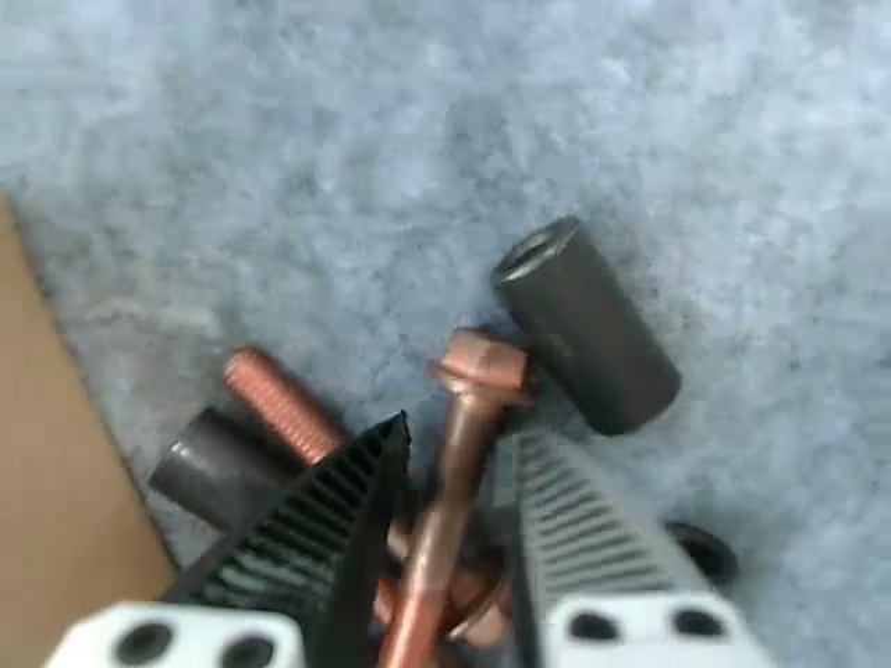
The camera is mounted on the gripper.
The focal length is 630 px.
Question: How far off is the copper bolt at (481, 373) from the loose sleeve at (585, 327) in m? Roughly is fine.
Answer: 0.02

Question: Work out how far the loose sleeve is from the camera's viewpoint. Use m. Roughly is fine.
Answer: 0.10

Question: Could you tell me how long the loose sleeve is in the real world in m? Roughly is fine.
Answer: 0.04

